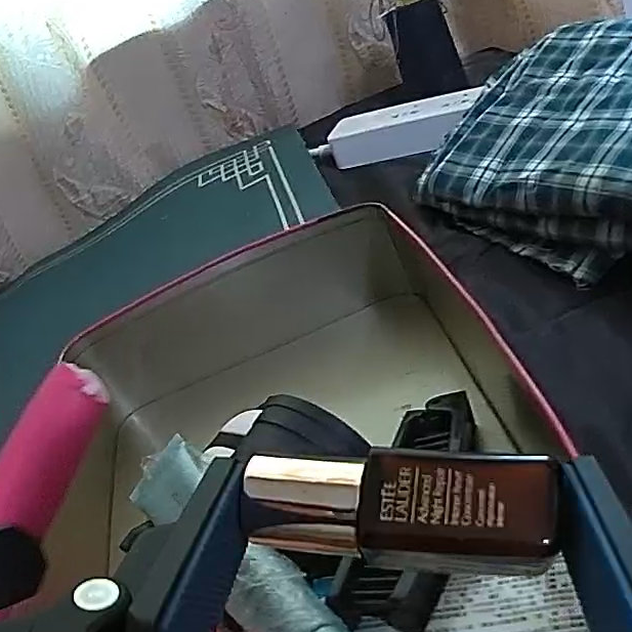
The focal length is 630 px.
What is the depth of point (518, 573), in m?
0.10
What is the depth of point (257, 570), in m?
0.15
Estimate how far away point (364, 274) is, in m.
0.32
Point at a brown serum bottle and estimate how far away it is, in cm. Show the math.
Pixel: (393, 508)
Edges: (397, 565), (403, 449)
Apparent size = √((403 - 397)² + (565 - 449)²) = 116 px
Physical size ≈ 2.1 cm
Distance from the camera = focal length · physical size / apparent size = 630 · 2.1 / 116 = 11.4 cm
